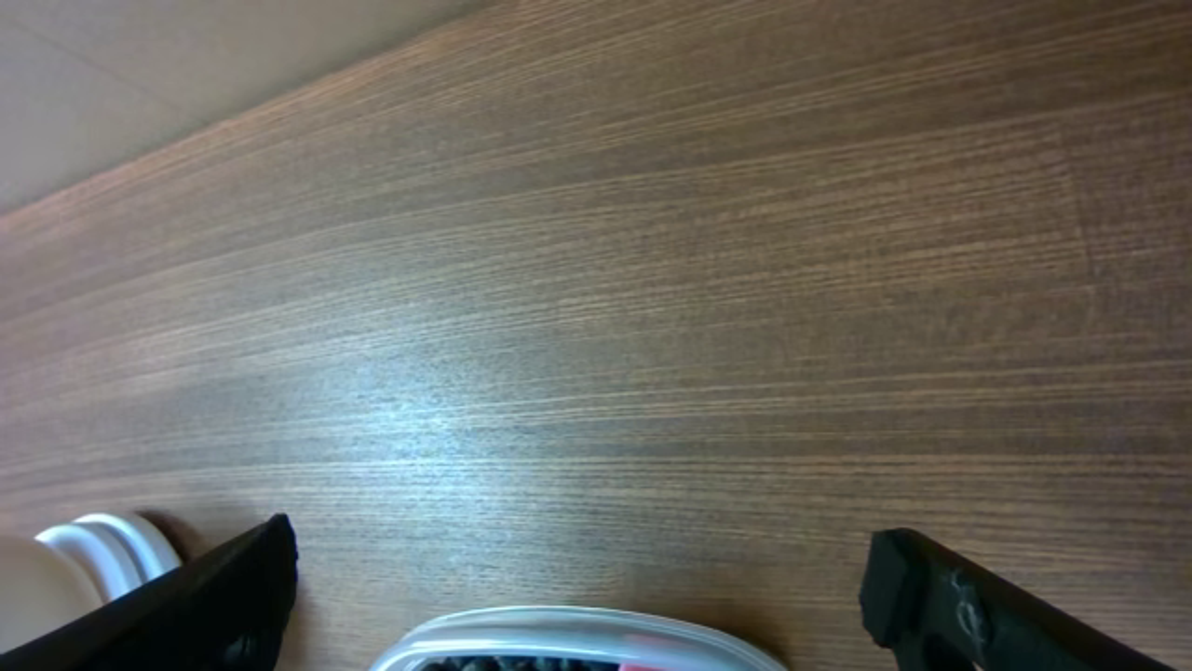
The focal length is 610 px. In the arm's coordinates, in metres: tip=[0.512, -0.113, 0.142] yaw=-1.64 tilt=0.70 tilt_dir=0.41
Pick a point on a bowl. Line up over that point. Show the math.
Bowl: at (75, 571)
Where the gripper would land: (736, 489)
Gap right in the image: about -0.343 m
Gap up in the image: about -0.051 m
Image right, in the arm's axes = (cos(yaw), sin(yaw)) = (cos(-1.64), sin(-1.64)) = (-0.069, -0.998)
Image up, in the arm's axes = (-sin(yaw), cos(yaw)) = (0.998, -0.069)
Move = gap right * image right + gap up * image up = -0.343 * (-0.069, -0.998) + (-0.051) * (0.998, -0.069) = (-0.027, 0.346) m
New position = tip + move = (0.512, -0.113) + (-0.027, 0.346) = (0.485, 0.233) m
Distance to move = sqrt((-0.027)^2 + 0.346^2) = 0.347 m
Already lined up (within 0.02 m)? 0.347 >= 0.02, so no
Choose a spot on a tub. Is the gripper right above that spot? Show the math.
Tub: at (580, 630)
Where the gripper would land: (736, 489)
Gap right in the image: about -0.037 m
Gap up in the image: about -0.037 m
Image right, in the arm's axes = (cos(yaw), sin(yaw)) = (cos(-1.64), sin(-1.64)) = (-0.069, -0.998)
Image up, in the arm's axes = (-sin(yaw), cos(yaw)) = (0.998, -0.069)
Move = gap right * image right + gap up * image up = -0.037 * (-0.069, -0.998) + (-0.037) * (0.998, -0.069) = (-0.034, 0.039) m
New position = tip + move = (0.512, -0.113) + (-0.034, 0.039) = (0.478, -0.074) m
Distance to move = sqrt((-0.034)^2 + 0.039^2) = 0.052 m
Lined up (within 0.02 m)? 0.052 >= 0.02, so no
